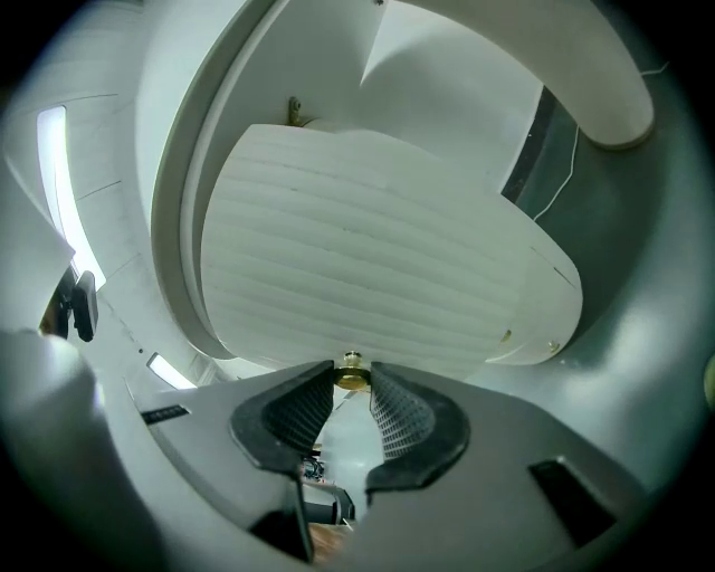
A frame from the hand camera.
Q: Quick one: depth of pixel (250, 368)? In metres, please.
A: 1.97m
